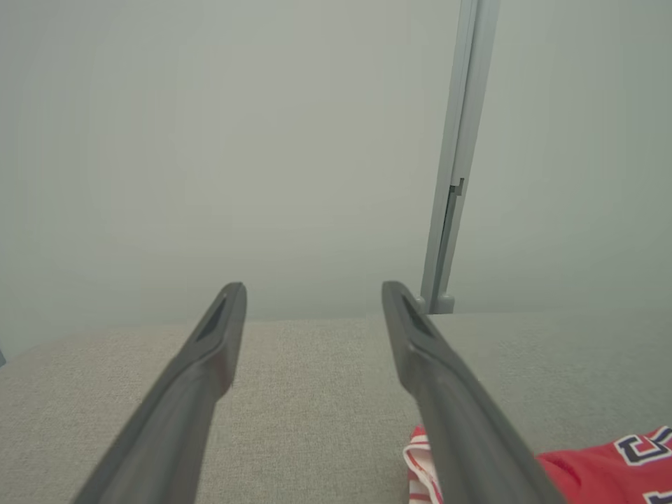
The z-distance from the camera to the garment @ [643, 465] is 8.2 in.
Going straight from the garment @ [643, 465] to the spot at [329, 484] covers 8.1 in.
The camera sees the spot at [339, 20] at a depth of 23.0 in.
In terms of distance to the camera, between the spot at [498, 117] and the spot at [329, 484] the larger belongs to the spot at [498, 117].
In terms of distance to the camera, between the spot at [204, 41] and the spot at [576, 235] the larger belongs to the spot at [576, 235].
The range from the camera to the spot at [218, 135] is 24.2 in.
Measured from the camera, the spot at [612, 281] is 33.1 in away.
